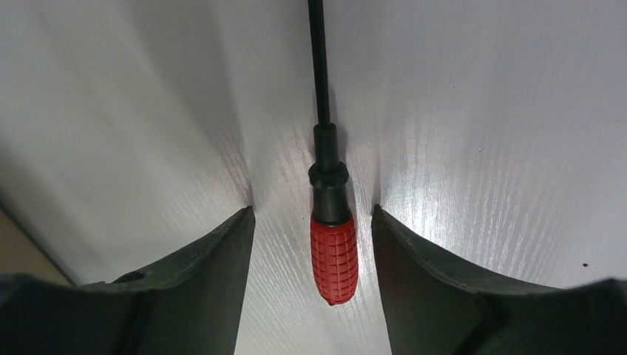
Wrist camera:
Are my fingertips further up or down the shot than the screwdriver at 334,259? Up.
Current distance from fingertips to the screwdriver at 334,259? About 2 cm.
